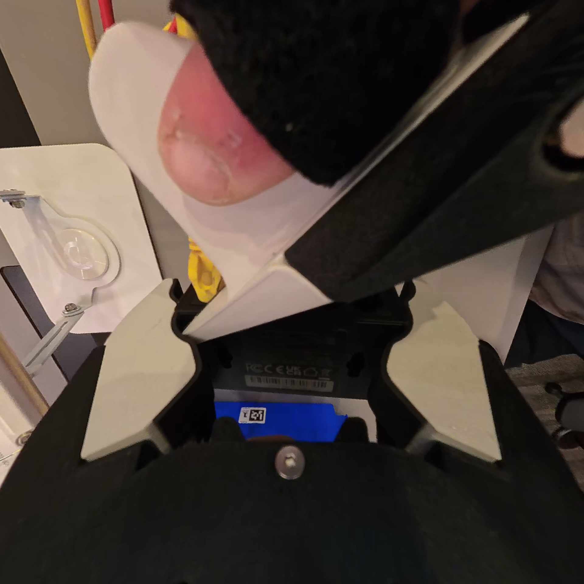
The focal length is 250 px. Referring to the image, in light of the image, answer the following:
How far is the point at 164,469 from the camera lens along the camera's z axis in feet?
0.157

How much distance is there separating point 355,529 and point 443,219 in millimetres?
51

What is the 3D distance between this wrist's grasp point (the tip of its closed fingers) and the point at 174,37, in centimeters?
11.1

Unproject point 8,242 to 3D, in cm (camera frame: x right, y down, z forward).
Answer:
(-33.7, -5.9, 29.1)

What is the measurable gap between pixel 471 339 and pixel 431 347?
0.016m

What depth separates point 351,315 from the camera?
0.086m

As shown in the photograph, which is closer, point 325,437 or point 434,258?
point 434,258

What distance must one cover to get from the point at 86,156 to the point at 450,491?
37.0cm

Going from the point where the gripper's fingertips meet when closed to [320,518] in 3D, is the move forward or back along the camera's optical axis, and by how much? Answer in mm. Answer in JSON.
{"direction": "back", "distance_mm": 101}

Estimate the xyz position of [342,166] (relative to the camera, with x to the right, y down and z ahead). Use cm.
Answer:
(0.7, -1.9, 3.7)

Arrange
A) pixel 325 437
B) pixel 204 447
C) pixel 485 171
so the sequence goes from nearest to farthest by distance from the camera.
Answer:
pixel 485 171 → pixel 204 447 → pixel 325 437

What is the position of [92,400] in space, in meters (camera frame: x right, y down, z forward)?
(-0.052, 0.028, 0.064)

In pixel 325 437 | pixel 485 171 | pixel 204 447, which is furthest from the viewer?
pixel 325 437

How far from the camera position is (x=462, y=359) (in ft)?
0.248

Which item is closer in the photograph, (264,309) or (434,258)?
(434,258)

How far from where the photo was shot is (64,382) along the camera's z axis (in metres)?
0.389

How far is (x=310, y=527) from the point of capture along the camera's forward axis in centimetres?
4.1

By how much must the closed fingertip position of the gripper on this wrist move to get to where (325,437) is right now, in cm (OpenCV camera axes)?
(4.8, 22.0, 21.0)

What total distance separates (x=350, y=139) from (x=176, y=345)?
0.250 ft

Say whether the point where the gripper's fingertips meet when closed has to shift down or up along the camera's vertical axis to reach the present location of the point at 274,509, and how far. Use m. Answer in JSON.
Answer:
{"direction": "down", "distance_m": 0.049}

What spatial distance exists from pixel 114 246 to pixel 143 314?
0.855ft

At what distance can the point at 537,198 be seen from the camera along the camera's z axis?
26 mm

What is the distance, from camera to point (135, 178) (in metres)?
0.271

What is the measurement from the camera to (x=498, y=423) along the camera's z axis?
5.9 cm

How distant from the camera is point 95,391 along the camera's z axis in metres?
0.067

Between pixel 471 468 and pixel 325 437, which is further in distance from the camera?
pixel 325 437

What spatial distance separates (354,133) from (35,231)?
398 mm
